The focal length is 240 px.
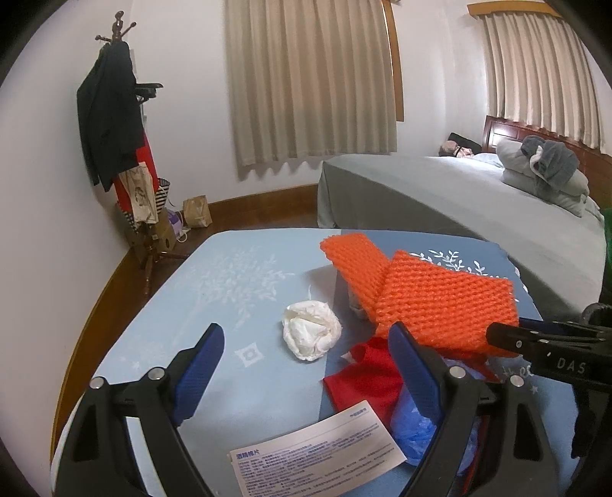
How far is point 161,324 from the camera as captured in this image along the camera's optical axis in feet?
0.838

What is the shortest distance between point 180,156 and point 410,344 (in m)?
2.083

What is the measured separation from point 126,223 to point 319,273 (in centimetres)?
154.3

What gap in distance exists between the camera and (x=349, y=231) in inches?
16.69

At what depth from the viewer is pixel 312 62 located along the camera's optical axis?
145.5 centimetres

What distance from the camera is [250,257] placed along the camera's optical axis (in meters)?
0.382

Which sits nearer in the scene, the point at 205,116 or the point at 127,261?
the point at 127,261

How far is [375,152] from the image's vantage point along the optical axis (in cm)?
205.0

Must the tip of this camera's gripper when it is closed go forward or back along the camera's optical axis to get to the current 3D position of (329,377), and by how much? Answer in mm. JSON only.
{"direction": "forward", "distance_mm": 58}

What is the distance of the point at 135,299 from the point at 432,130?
324.4 centimetres

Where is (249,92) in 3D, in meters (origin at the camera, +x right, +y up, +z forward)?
(-0.455, 1.366, 1.506)

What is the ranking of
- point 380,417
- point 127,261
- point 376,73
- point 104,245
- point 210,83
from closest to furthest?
point 380,417
point 104,245
point 127,261
point 210,83
point 376,73

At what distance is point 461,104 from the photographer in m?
1.948

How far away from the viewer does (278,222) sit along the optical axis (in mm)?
1860

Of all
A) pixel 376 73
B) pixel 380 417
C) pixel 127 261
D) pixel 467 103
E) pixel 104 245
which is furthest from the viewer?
pixel 467 103

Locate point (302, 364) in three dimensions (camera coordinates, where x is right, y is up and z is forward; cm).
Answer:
(-0.3, -9.9, 20.8)

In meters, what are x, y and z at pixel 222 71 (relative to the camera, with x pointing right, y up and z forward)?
(-0.684, 1.546, 1.361)

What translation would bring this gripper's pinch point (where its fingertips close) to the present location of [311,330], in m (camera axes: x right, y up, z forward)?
(0.005, -0.027, 0.070)

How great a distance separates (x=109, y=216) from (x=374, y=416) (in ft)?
5.242

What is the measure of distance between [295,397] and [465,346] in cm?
14.7

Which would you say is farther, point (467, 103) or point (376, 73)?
point (467, 103)

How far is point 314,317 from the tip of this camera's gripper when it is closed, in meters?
0.074

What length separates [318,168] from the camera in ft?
6.719

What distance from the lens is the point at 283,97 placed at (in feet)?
5.224

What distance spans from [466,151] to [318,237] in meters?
2.643

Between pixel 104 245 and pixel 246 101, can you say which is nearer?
pixel 104 245

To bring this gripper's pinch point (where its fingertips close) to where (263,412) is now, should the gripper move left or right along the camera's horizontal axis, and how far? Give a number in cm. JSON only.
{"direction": "left", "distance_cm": 3.5}
